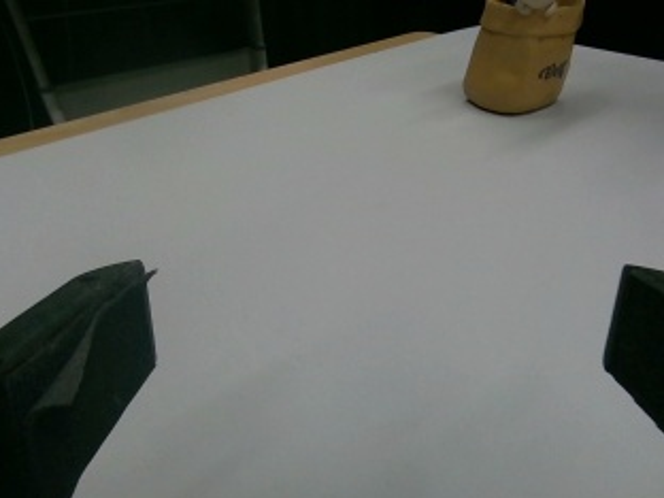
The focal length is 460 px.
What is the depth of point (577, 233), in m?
0.250
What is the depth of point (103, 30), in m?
1.458
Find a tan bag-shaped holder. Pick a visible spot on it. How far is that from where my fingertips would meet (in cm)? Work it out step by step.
Where the fingertips would meet: pixel (372, 286), depth ≈ 11.4 cm
Tan bag-shaped holder: pixel (518, 69), depth ≈ 35.1 cm
Ahead = object depth − fingertip depth = 35.1 − 11.4 = 23.7 cm
Right of the fingertips ≈ 13.2 cm
Down from the fingertips ≈ -15.0 cm
Total distance = √(ahead² + right² + down²) = √(23.7² + 13.2² + (-15.0)²) = 31.0 cm
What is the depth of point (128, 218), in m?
0.274
